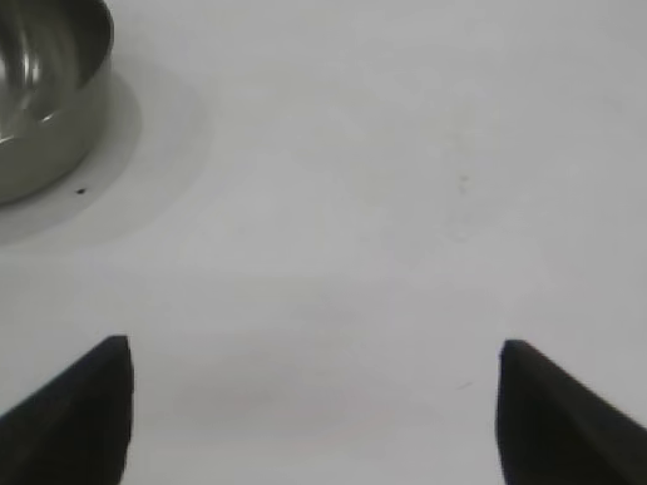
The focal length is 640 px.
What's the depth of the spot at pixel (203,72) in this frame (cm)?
53.0 cm
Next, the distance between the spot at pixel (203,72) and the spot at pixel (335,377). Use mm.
295 mm
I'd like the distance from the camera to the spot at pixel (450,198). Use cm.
44.6 cm
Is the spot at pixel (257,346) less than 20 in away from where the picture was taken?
yes
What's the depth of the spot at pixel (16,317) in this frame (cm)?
38.2 cm
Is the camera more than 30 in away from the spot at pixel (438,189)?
no
